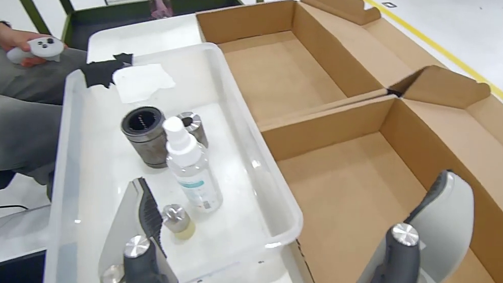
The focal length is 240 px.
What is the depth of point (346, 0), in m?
0.558
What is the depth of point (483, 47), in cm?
193.0
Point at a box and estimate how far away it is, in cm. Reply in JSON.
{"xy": [357, 154], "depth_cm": 36.3}
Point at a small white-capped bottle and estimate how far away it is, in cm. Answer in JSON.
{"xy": [187, 162], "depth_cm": 22.5}
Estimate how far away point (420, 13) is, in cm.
219.9
